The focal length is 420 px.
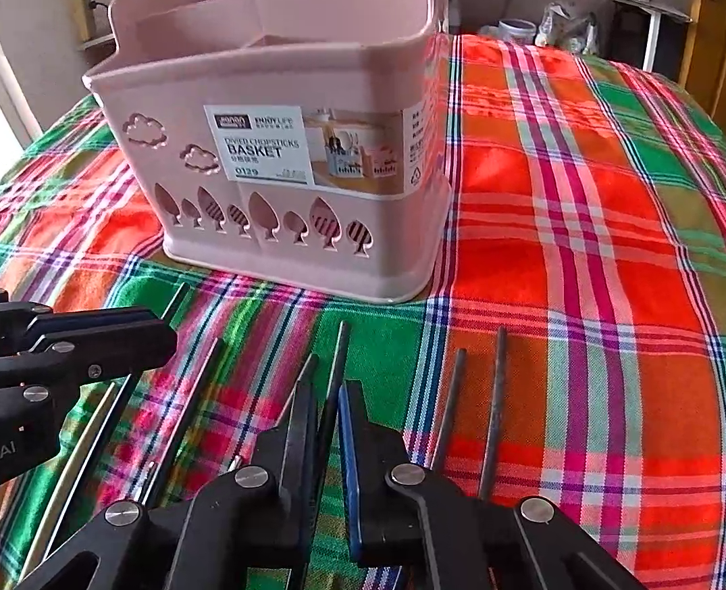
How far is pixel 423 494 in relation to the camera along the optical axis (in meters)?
0.074

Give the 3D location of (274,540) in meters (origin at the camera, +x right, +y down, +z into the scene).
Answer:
(-0.015, 0.045, 0.065)

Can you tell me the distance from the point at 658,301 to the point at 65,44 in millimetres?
1553

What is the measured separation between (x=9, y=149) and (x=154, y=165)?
1.422 metres

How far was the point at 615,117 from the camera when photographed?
0.917 ft

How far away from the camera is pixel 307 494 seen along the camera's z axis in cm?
7.6

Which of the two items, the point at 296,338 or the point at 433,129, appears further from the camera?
the point at 296,338

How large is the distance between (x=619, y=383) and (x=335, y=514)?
0.118m

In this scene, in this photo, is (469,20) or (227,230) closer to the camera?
(227,230)

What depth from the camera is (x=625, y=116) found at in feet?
0.921

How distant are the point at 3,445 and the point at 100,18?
158.7 centimetres

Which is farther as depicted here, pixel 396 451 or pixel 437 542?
pixel 396 451

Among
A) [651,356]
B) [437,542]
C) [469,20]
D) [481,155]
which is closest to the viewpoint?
[437,542]

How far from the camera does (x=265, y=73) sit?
112 millimetres

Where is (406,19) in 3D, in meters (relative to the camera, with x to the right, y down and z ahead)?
(0.018, -0.097, 0.124)

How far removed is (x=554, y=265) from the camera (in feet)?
0.592

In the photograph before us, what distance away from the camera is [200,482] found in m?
0.133

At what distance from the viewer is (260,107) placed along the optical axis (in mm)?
124

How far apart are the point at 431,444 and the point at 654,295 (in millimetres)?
130

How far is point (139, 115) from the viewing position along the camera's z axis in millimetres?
141

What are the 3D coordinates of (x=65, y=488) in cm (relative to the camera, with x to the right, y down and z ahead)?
(-12.3, 8.3, 12.7)

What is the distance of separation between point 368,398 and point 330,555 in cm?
6.0

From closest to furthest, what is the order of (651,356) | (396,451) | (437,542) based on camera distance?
(437,542) < (396,451) < (651,356)
